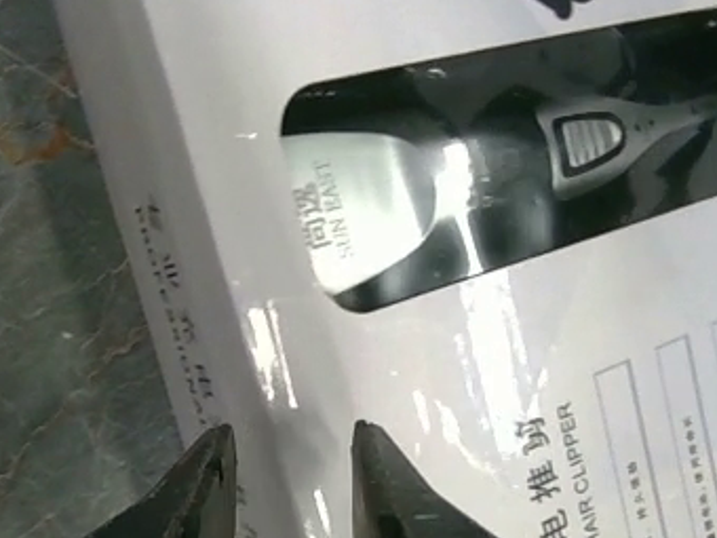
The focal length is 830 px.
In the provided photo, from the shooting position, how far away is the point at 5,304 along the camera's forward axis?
0.611ft

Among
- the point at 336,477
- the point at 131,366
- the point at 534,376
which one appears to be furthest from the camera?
the point at 131,366

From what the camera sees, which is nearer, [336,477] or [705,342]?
[336,477]

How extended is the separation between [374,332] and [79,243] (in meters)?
0.080

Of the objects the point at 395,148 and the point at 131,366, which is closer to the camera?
the point at 395,148

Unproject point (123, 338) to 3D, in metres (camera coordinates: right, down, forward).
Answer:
(-0.058, 0.017, 0.199)

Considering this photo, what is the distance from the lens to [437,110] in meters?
0.172

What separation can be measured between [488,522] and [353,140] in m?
0.082

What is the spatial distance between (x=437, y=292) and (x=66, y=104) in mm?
100

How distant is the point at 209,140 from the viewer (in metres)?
0.149

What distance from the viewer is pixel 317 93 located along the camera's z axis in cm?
15.9

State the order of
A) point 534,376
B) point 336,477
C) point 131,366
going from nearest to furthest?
point 336,477, point 534,376, point 131,366

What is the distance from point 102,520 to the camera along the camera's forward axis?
0.192m

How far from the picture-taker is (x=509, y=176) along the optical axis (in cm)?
18.0

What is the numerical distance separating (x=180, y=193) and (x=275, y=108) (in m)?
0.023

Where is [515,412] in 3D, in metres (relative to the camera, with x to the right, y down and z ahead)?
(0.033, 0.030, 0.175)

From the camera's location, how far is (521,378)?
0.177 meters

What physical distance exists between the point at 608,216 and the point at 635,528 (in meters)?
0.072

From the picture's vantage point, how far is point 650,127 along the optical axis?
20.1 cm

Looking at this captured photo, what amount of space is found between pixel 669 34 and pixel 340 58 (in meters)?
0.089

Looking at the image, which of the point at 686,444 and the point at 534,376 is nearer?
the point at 534,376

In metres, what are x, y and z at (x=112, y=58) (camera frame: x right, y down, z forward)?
(-0.048, -0.041, 0.163)

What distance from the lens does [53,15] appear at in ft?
0.647
